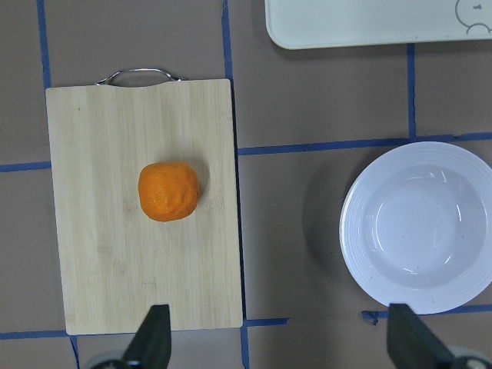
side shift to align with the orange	105 mm left
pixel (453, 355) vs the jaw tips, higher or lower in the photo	lower
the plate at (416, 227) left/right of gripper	right
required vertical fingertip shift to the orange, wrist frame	32 mm up
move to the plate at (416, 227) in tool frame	217 mm right / 34 mm down / 323 mm forward
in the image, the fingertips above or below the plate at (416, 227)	below
